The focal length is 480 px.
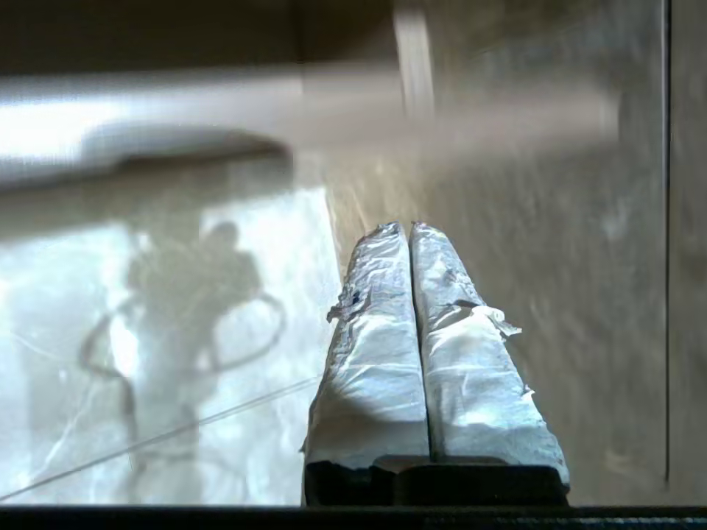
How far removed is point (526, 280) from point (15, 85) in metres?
0.47

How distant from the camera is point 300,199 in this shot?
0.57 m

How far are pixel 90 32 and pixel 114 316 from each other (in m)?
0.28

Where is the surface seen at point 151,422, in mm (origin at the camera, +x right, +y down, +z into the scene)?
(-222, 173, 529)

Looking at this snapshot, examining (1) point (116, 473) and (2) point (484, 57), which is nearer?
(2) point (484, 57)

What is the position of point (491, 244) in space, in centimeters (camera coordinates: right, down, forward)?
(9.9, -1.5, 33.8)

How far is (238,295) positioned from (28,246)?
20.7 centimetres

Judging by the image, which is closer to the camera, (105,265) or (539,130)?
(539,130)

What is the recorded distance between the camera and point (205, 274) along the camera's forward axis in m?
0.53

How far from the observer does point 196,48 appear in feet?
1.65

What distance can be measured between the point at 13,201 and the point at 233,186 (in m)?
0.20

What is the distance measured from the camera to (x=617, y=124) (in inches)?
9.23

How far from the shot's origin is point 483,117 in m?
0.31

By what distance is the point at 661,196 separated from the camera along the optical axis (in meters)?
0.23

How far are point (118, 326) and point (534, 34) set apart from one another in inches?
18.17

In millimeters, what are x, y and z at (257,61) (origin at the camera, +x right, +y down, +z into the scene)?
(-106, -227, 534)

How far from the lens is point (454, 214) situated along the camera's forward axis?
364 mm

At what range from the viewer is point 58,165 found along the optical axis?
1.508 feet

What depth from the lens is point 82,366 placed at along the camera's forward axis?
19.33 inches

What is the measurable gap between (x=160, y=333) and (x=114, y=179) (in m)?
0.17

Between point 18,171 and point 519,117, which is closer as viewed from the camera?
point 519,117
